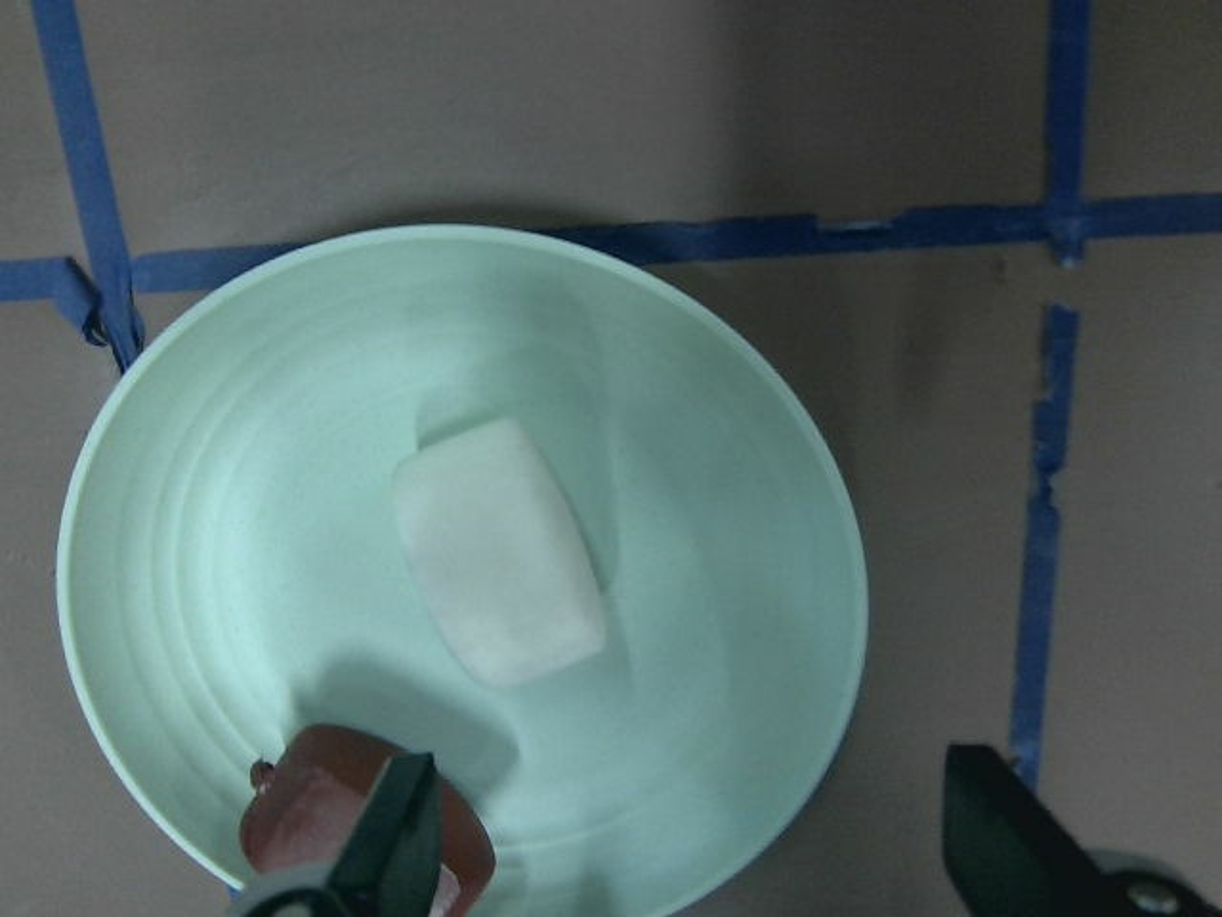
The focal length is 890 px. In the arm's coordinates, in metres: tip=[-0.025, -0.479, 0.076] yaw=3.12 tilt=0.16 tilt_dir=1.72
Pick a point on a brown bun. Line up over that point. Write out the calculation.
Brown bun: at (294, 791)
Spot straight below the gripper: (654, 586)
Offset right in the picture ≈ -0.091 m
Offset up in the picture ≈ -0.037 m
Picture right, in the arm's axes = (cos(yaw), sin(yaw)) = (cos(3.12), sin(3.12)) = (-1.000, 0.022)
Picture up, in the arm's axes = (-sin(yaw), cos(yaw)) = (-0.022, -1.000)
Move = offset right × picture right + offset up × picture up = -0.091 × (-1.000, 0.022) + (-0.037) × (-0.022, -1.000) = (0.092, 0.035) m
Target = tip + move = (-0.025, -0.479) + (0.092, 0.035) = (0.067, -0.444) m
Length of the move = √(0.092² + 0.035²) = 0.098 m
Lined up before moving (within 0.02 m)? 0.098 ≥ 0.02, so no
